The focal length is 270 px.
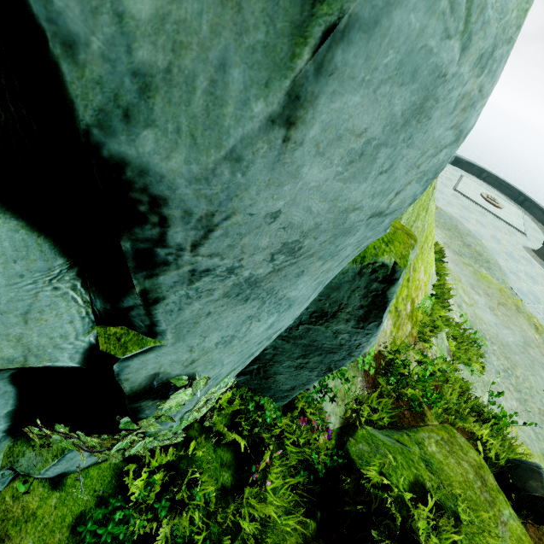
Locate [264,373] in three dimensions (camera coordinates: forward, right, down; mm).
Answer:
(3490, -99, 1299)

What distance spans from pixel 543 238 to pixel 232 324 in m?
27.4

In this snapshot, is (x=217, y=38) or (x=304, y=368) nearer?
(x=217, y=38)

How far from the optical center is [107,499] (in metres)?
2.72

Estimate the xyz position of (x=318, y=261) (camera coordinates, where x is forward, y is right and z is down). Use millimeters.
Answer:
(1589, 268, -60)

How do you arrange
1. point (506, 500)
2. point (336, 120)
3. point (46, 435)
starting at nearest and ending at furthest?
1. point (336, 120)
2. point (46, 435)
3. point (506, 500)

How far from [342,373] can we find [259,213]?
13.0ft

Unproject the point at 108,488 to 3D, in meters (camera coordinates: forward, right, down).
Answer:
(2.76, -1.66, 2.20)

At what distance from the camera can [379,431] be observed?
4480 millimetres

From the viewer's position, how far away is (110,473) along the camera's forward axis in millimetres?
2839

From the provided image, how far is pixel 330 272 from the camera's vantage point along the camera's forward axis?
2.01 meters

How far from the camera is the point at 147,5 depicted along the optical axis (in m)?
0.62

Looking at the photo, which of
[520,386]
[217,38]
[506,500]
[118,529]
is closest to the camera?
[217,38]

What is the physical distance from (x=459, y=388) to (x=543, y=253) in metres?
17.1

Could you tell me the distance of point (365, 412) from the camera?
4519 mm

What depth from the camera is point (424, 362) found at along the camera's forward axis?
16.1ft

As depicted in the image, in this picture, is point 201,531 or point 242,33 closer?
point 242,33

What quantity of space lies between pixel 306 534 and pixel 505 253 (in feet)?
59.8

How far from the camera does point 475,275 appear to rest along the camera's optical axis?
11.1 metres

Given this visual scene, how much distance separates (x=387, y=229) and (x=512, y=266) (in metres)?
17.4

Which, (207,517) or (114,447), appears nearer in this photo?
(114,447)

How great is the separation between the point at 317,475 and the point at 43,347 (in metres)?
3.82

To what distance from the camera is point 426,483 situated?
12.2ft
